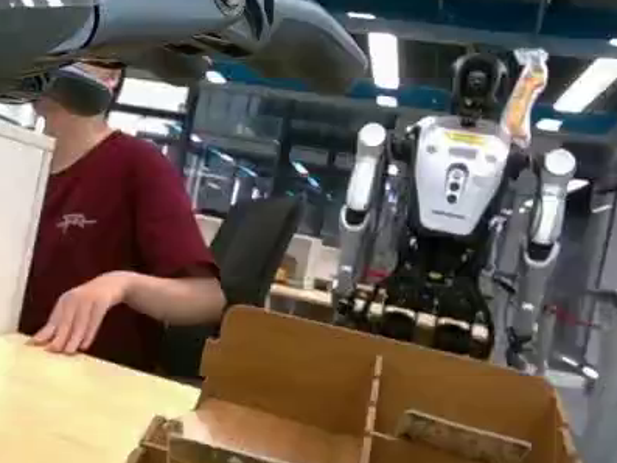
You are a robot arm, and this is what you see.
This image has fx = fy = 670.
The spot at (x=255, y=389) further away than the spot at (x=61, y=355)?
no
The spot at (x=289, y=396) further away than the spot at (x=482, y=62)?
no
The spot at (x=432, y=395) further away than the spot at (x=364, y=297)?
no
